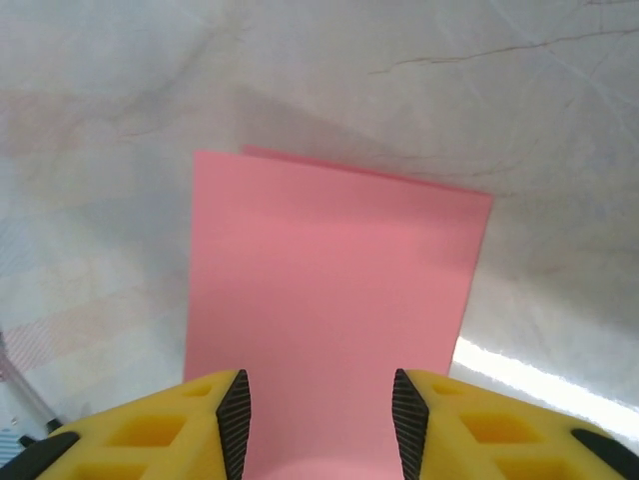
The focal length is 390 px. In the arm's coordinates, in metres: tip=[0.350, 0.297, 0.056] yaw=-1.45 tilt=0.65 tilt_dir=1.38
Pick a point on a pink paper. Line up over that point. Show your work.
Pink paper: pixel (331, 274)
Spot straight below the gripper: (410, 309)
Gap right in the image ≈ -0.033 m
Gap up in the image ≈ 0.006 m
Image right, in the arm's axes = (cos(yaw), sin(yaw)) = (cos(-1.45), sin(-1.45)) = (0.121, -0.993)
Image up, in the arm's axes = (-sin(yaw), cos(yaw)) = (0.993, 0.121)
Move = gap right × image right + gap up × image up = -0.033 × (0.121, -0.993) + 0.006 × (0.993, 0.121) = (0.002, 0.033) m
Target = tip + move = (0.350, 0.297) + (0.002, 0.033) = (0.352, 0.330) m
Length of the move = √(0.002² + 0.033²) = 0.033 m
Lined up already (within 0.02 m)? 0.033 ≥ 0.02, so no
